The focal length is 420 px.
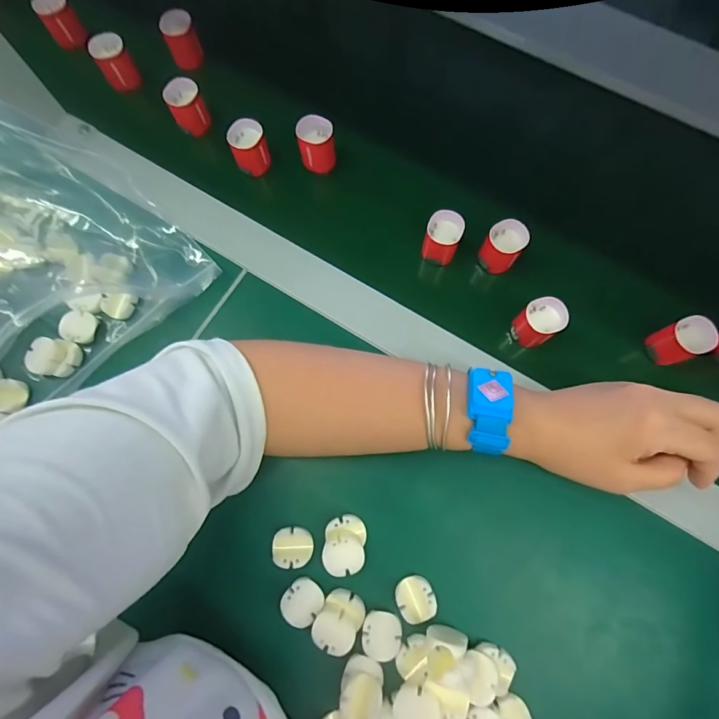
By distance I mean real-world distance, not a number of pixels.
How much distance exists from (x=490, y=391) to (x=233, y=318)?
8.19 inches

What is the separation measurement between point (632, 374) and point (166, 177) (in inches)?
17.24

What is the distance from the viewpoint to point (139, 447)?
18.8 centimetres

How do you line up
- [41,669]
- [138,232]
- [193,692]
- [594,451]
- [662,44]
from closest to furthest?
[41,669] < [193,692] < [594,451] < [138,232] < [662,44]

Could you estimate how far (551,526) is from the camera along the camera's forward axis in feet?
0.96

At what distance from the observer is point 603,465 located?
24.6 centimetres

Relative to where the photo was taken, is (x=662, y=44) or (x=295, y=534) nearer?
(x=295, y=534)

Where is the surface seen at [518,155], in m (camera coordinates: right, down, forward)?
(0.292, -0.373, 0.766)

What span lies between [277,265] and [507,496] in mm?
254

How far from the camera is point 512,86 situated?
716mm

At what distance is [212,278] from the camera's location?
13.18 inches

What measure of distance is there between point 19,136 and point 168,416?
0.32 meters

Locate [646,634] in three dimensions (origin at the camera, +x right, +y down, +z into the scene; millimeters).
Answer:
(192, 184, 279)

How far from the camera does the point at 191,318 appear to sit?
0.33 meters

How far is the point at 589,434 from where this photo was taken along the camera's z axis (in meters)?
0.24

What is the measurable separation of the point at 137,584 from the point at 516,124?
0.85 m

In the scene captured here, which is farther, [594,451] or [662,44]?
[662,44]

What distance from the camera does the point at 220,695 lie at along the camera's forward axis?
0.642 ft

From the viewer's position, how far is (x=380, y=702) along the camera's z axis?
259 mm

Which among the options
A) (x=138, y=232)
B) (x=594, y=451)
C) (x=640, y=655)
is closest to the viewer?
(x=594, y=451)

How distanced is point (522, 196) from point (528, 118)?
0.424 ft

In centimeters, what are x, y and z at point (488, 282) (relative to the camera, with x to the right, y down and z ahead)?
(12.2, -7.2, 39.3)

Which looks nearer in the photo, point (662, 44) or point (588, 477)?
point (588, 477)
